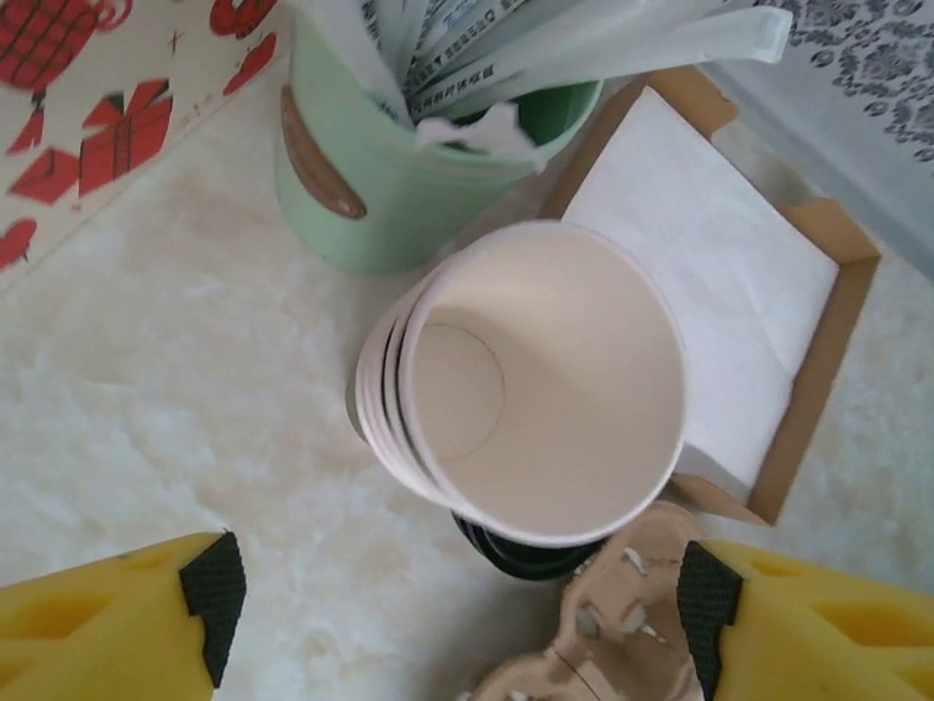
If a level laser beam moves downward across the image from its top, which of the green cup at pixel column 365, row 190 or the white stick wrappers at pixel column 482, row 37 does it cross first? Format: JSON

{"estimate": "the white stick wrappers"}

If the image is read out row by row starting from the top, is the white stick wrappers at pixel column 482, row 37 reached after the green cup at pixel column 365, row 190? Format: JSON

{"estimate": "no"}

